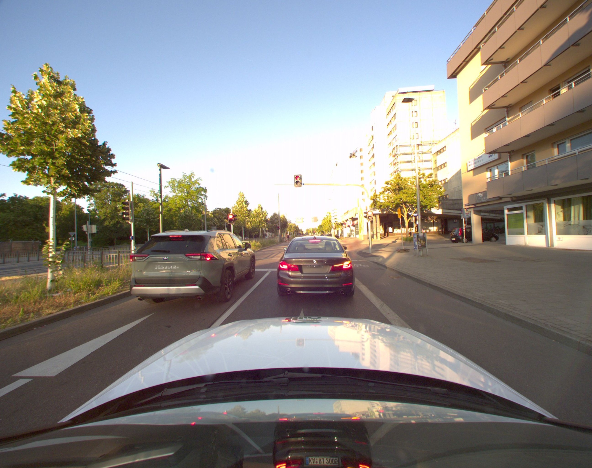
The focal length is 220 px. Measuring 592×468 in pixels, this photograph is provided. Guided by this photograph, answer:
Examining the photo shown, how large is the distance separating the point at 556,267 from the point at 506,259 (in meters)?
2.08

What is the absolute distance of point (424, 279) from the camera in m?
6.66

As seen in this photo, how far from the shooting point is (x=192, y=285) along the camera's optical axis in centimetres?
426

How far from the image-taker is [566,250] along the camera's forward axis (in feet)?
33.4

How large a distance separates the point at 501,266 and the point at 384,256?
595cm

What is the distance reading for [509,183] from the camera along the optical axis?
40.2 feet

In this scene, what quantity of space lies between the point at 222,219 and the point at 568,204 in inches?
3043

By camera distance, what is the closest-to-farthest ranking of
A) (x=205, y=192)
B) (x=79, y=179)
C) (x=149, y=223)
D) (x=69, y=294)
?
(x=69, y=294) < (x=79, y=179) < (x=149, y=223) < (x=205, y=192)

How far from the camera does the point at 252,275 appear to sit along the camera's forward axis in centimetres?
782

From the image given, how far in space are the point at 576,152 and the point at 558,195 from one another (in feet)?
10.7

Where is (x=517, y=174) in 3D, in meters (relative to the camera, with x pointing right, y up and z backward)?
(11.49, 3.03, -11.70)

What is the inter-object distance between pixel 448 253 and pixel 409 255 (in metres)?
2.06

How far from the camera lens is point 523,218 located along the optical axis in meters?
13.3

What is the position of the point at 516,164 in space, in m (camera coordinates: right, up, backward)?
(13.11, 4.07, -13.41)

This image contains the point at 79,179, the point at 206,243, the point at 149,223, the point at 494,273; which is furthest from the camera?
the point at 149,223

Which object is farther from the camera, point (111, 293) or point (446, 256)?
point (446, 256)

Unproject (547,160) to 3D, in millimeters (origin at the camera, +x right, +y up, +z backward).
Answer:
(13037, 3776, -11664)

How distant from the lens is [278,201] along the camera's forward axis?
45085 millimetres

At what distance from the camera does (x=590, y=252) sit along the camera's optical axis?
357 inches

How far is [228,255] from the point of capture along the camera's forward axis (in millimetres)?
5347

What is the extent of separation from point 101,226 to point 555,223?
232ft

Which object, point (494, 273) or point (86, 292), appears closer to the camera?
point (86, 292)

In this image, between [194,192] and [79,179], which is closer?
[79,179]
